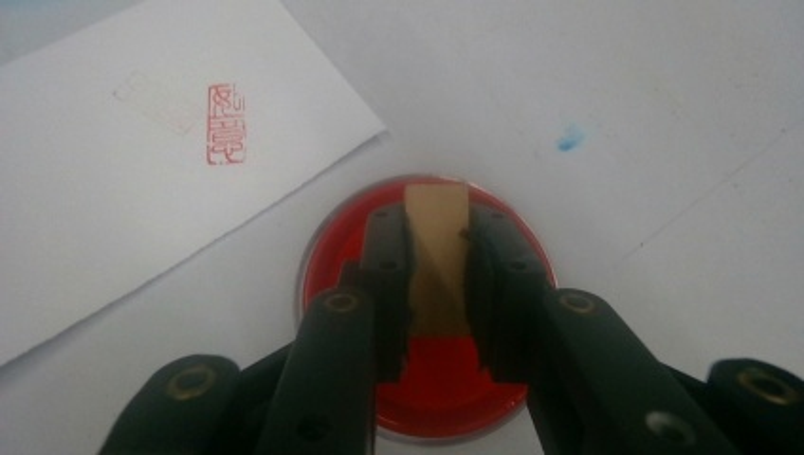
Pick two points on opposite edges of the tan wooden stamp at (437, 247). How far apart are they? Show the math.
True size: about 3.5 cm
Edge pixels: (437, 184), (437, 336)
Size in pixels = 336 - 184 = 152 px
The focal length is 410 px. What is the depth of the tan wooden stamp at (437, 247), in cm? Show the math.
Distance = focal length * true size / size in pixels = 410 * 3.5 / 152 = 9.4 cm
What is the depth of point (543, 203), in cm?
14.9
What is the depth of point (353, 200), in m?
0.127
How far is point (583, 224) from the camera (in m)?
0.148
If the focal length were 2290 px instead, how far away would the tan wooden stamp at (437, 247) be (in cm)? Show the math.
Distance = focal length * true size / size in pixels = 2290 * 3.5 / 152 = 52.7 cm
